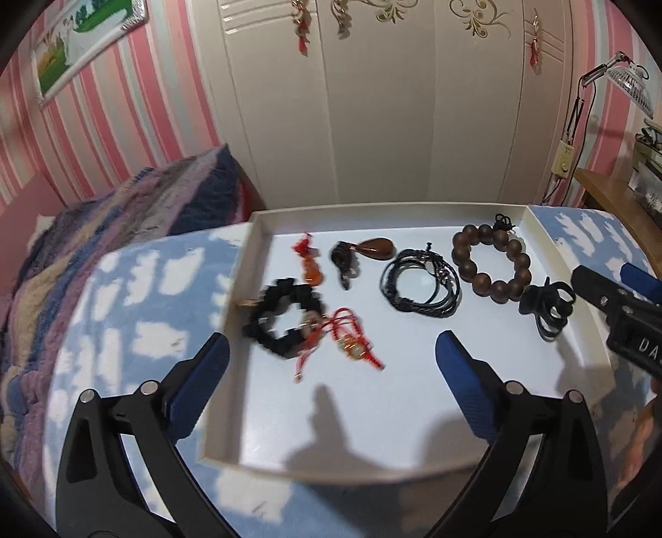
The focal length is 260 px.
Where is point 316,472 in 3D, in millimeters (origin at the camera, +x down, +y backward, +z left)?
(140, -129, 10)

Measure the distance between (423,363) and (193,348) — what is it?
0.195 m

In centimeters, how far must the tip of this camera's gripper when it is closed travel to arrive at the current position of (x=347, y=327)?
7.3

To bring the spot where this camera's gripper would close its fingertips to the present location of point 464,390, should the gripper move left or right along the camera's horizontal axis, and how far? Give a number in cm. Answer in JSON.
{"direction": "right", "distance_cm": 5.0}

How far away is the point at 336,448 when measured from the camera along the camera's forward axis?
0.463 feet

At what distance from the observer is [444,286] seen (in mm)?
217

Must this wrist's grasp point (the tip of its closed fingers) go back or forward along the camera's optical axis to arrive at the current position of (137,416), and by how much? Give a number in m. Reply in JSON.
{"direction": "back", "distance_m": 0.083}

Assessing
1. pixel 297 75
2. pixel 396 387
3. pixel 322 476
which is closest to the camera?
pixel 322 476

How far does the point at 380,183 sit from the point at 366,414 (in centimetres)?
98.4

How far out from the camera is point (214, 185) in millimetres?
809

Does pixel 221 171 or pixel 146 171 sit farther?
pixel 146 171

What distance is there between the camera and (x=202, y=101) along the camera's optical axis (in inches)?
44.92

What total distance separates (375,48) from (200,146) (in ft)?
4.055

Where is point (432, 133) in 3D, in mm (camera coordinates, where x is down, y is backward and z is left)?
(-511, -845, -399)

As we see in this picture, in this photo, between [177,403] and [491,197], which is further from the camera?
[491,197]

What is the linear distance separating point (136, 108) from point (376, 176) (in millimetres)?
1574

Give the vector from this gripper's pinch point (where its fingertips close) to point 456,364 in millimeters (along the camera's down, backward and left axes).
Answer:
(5, 44, -50)

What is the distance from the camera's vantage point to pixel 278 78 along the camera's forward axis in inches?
26.75

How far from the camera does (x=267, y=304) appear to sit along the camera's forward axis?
0.667ft

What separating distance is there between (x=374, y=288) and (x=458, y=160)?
0.976m

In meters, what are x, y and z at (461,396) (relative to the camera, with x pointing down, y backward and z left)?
(0.051, -0.080, -0.050)

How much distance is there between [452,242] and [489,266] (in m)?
0.049

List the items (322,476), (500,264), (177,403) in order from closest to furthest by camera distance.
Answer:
(177,403), (322,476), (500,264)

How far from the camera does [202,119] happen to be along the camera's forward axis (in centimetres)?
122.6

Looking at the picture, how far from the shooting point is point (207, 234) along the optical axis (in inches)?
11.65

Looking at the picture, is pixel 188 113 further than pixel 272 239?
Yes

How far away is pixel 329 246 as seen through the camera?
0.264 meters
